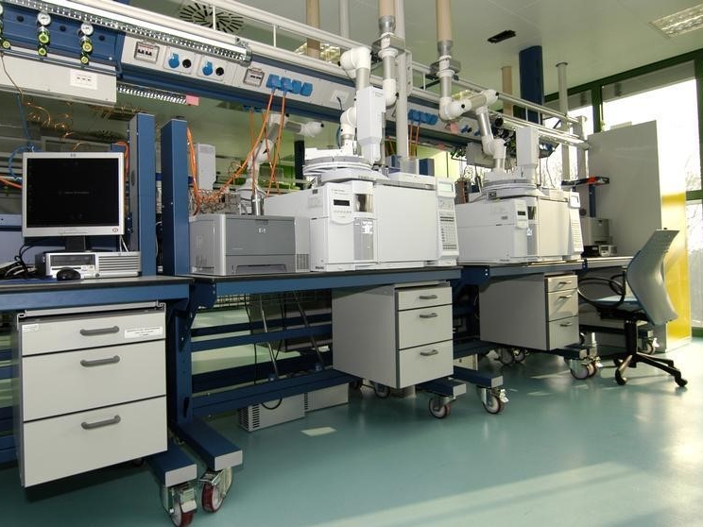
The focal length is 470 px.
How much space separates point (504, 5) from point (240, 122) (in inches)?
191

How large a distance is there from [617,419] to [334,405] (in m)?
1.60

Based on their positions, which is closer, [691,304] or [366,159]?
[366,159]

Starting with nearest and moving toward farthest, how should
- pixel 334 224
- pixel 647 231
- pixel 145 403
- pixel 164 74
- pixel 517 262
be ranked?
pixel 145 403 → pixel 334 224 → pixel 164 74 → pixel 517 262 → pixel 647 231

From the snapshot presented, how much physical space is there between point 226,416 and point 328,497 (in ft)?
3.89

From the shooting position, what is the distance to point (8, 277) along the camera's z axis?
1757 mm

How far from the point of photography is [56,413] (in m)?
1.44

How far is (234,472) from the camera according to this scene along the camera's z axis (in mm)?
2037

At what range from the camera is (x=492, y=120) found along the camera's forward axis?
3.86 metres

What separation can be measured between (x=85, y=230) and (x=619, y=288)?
345 centimetres

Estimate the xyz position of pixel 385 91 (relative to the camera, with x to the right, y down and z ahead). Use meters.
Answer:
(0.20, -0.98, 2.63)

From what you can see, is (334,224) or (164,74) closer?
(334,224)

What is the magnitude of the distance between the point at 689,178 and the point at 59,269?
582 centimetres

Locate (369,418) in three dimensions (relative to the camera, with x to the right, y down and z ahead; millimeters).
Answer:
(106, 888, 2659)

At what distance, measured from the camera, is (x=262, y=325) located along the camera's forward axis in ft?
9.56

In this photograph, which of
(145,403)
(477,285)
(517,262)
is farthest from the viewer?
(477,285)

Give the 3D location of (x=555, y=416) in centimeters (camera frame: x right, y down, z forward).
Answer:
(116, 87, 262)

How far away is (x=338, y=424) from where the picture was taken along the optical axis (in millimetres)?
2586

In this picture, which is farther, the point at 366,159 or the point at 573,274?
the point at 573,274

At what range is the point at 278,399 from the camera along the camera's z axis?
2.54 meters

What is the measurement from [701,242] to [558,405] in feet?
11.2

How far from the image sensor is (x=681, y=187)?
4.59m

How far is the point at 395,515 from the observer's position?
1653 millimetres
